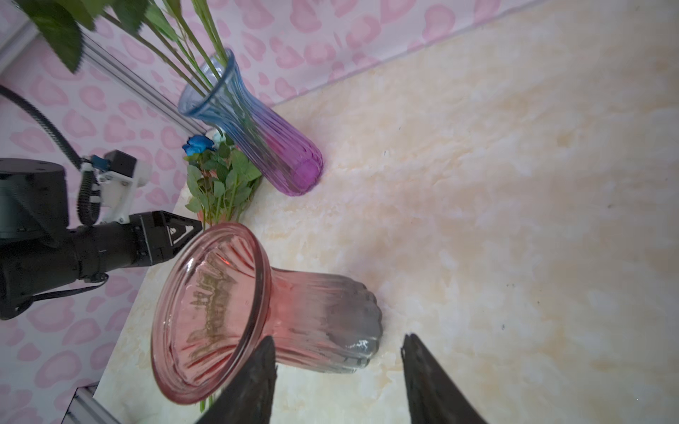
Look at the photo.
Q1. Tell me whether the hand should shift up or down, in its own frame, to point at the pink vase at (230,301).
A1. down

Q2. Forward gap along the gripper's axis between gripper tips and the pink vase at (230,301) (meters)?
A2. 0.081

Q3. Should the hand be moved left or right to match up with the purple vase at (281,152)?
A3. left

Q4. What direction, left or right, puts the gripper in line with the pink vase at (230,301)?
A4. left

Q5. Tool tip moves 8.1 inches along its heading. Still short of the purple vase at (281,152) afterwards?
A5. yes

